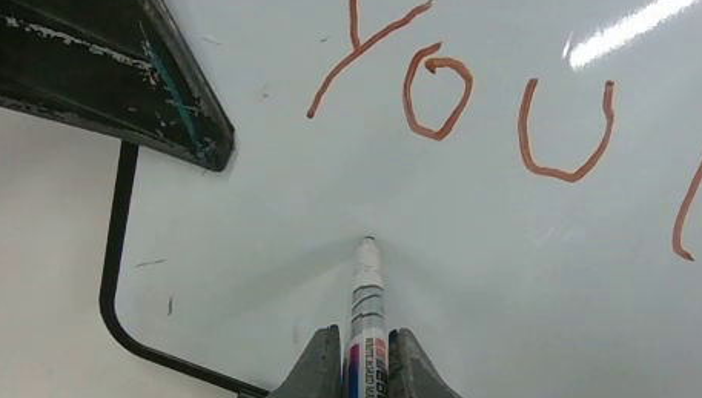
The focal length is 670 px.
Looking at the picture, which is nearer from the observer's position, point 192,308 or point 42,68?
point 42,68

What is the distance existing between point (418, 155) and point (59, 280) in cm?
17.3

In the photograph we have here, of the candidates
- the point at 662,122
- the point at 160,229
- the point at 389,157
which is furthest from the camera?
the point at 160,229

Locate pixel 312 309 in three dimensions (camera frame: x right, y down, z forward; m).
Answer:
(-0.013, 0.039, 0.232)

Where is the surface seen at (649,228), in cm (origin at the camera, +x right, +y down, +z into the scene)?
(8.9, 0.9, 19.5)

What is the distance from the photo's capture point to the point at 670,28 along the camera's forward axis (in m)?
0.177

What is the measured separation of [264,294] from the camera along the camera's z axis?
0.766 feet

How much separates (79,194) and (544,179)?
0.213 metres

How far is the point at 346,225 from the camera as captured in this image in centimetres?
21.8

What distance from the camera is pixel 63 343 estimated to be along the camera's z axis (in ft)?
0.888

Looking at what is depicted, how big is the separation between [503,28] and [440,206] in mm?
56

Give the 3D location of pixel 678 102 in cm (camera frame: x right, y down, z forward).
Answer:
(9.0, -2.6, 18.2)

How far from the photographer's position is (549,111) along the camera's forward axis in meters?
0.191

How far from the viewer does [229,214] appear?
0.225m

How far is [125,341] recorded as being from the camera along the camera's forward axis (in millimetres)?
250

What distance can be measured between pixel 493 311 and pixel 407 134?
65mm

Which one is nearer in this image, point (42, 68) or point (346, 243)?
point (42, 68)

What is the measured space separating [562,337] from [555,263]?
27 mm

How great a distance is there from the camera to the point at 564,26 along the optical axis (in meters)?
0.183

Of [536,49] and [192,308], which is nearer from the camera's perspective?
[536,49]

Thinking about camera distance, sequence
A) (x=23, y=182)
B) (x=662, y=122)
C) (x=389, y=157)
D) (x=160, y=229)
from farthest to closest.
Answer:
(x=23, y=182), (x=160, y=229), (x=389, y=157), (x=662, y=122)

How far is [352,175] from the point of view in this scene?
0.694ft

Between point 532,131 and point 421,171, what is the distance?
3.5 cm
